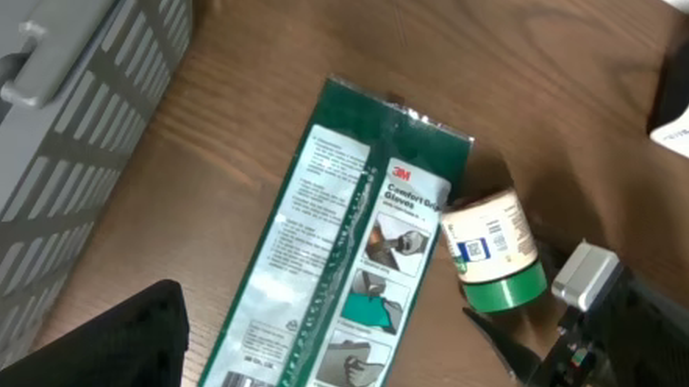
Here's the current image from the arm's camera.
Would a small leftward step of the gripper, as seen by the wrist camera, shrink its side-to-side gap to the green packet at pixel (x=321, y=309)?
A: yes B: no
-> A
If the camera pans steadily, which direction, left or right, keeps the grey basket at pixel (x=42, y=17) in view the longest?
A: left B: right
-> A
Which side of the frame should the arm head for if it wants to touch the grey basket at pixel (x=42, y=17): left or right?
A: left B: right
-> A
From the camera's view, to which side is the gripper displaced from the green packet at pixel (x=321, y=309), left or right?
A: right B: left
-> A
